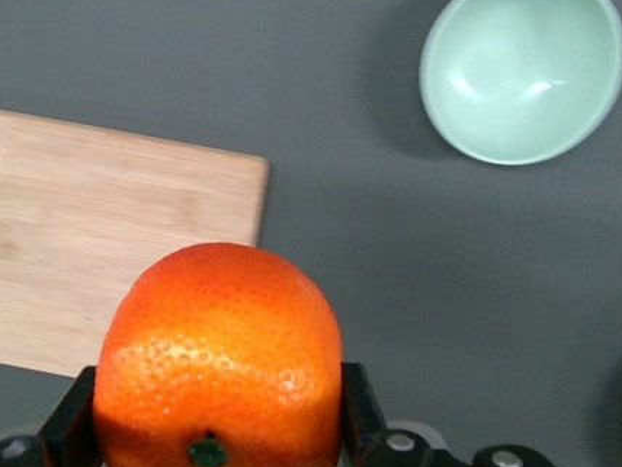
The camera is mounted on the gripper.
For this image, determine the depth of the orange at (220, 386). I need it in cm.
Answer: 13.1 centimeters
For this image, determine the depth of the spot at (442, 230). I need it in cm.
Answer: 49.2 centimeters
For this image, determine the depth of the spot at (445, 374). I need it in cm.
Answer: 54.2 centimeters
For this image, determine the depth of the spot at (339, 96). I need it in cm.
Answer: 45.0 centimeters
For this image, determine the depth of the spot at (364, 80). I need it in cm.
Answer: 44.6 centimeters
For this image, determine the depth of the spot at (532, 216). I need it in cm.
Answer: 48.9 centimeters
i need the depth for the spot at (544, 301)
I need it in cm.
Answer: 51.8 centimeters
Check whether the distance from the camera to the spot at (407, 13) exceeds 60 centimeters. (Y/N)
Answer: N
